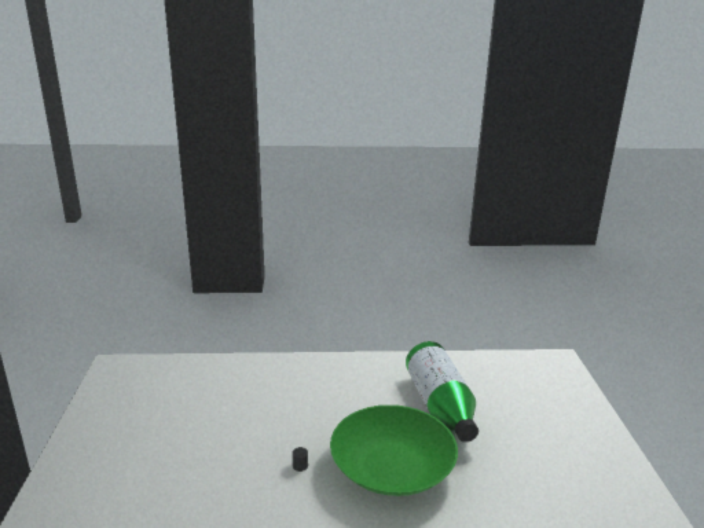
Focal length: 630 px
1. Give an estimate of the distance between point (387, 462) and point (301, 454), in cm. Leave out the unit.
11.4
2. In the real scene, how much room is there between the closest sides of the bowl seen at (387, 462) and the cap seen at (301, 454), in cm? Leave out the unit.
3.2
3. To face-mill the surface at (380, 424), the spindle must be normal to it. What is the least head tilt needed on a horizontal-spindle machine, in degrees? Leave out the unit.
46
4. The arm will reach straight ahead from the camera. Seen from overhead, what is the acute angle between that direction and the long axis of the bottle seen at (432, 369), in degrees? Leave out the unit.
13
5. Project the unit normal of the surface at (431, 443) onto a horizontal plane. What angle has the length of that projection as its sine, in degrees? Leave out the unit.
40
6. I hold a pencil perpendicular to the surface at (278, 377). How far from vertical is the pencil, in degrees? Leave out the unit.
0
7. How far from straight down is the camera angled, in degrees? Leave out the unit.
65
